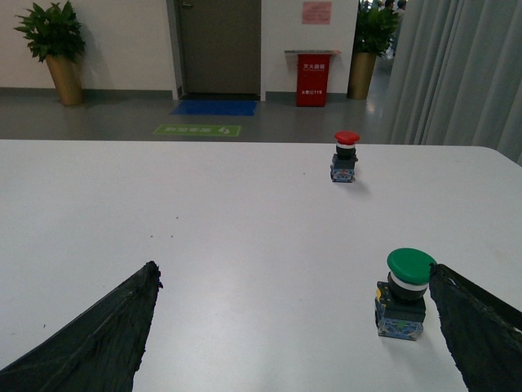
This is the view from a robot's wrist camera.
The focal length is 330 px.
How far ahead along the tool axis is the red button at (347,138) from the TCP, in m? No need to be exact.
0.39 m from the fingertips.

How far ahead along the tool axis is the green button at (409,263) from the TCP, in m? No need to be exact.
0.11 m from the fingertips.

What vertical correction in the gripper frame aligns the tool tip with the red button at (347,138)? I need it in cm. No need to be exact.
The TCP, moving up or down in gripper coordinates to center on the red button at (347,138), needs to go 9 cm down.

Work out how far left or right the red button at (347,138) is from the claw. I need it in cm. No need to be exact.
I'd say 12 cm to the right.

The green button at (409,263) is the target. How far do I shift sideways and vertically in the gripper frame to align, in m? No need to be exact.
You'd move 0.10 m to the right and 0.09 m down.

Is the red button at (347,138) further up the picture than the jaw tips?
Yes.

